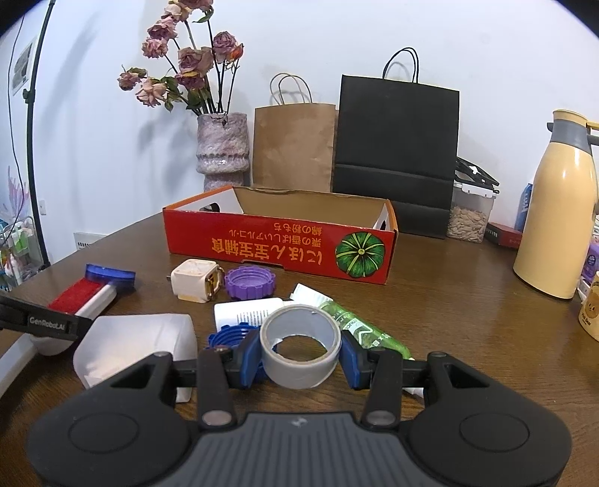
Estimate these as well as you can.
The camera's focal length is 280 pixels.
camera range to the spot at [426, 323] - 10 inches
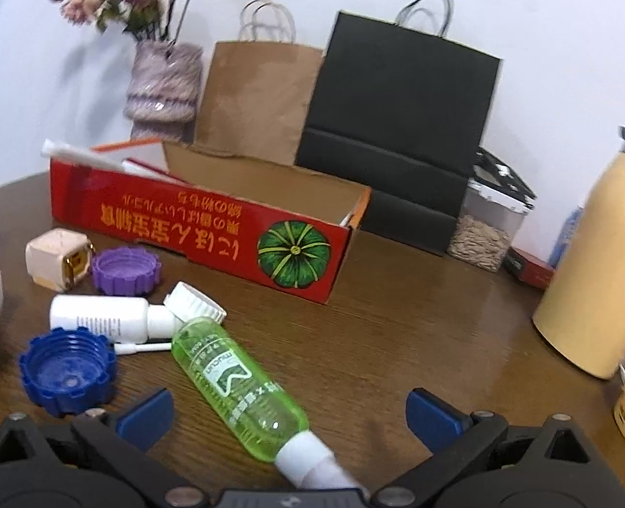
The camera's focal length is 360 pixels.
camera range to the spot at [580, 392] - 11 inches
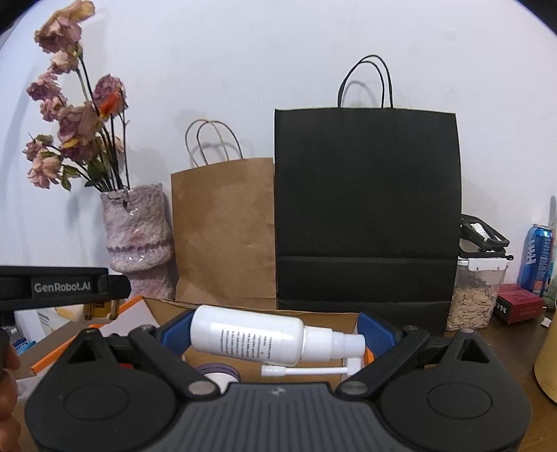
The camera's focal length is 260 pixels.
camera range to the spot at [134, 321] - 13 inches
